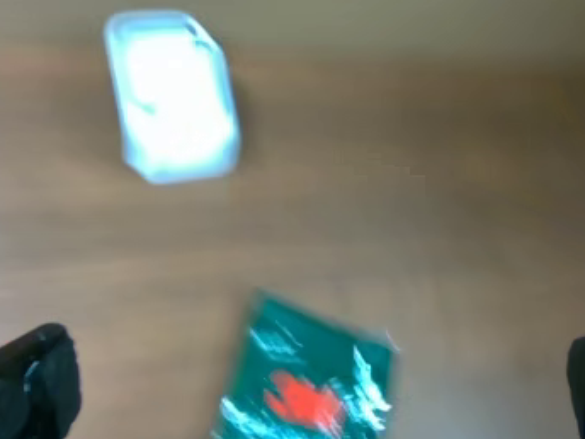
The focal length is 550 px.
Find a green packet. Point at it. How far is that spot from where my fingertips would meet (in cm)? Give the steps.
Where the fingertips would meet: at (327, 353), depth: about 9.5 cm
Green packet: at (303, 410), depth: about 44.2 cm
Ahead = object depth - fingertip depth = 44.2 - 9.5 = 34.7 cm
Right of the fingertips: about -2.3 cm
Down from the fingertips: about 17.0 cm
Straight-line distance = sqrt(ahead^2 + right^2 + down^2) = sqrt(34.7^2 + (-2.3)^2 + 17.0^2) = 38.7 cm
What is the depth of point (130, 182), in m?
0.520
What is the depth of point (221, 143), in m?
0.525
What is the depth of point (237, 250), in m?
0.518
